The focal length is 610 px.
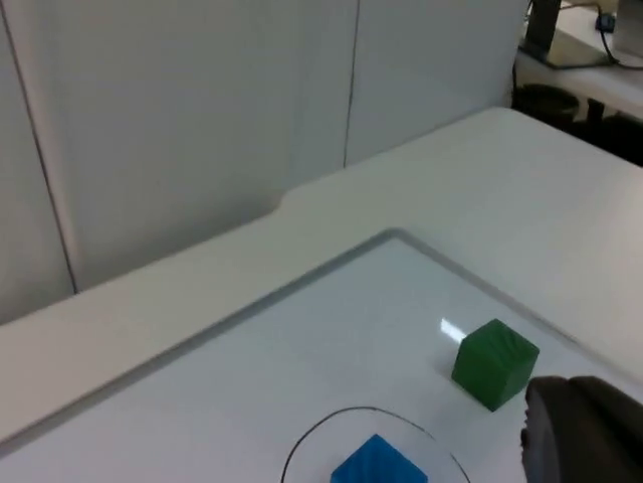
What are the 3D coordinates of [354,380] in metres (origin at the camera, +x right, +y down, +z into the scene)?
(0.027, 0.118, 0.568)

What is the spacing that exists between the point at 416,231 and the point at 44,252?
425mm

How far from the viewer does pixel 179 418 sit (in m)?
0.523

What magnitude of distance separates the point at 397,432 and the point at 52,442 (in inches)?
11.06

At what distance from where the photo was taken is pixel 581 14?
144.3 centimetres

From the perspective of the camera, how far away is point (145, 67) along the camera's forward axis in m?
0.586

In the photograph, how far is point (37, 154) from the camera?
56.3cm

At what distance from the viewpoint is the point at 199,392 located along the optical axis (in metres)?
0.546

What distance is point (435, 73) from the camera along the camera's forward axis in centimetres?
93.2

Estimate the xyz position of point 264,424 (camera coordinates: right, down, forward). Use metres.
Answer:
(-0.051, 0.145, 0.524)

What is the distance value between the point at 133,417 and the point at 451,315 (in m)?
0.328

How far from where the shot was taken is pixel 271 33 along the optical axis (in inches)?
26.32

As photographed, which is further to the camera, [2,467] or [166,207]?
[166,207]

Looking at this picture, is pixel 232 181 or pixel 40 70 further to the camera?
pixel 232 181

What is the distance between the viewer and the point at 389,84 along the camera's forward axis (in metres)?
0.864

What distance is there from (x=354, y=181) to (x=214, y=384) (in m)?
0.403

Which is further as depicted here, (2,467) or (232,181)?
(232,181)
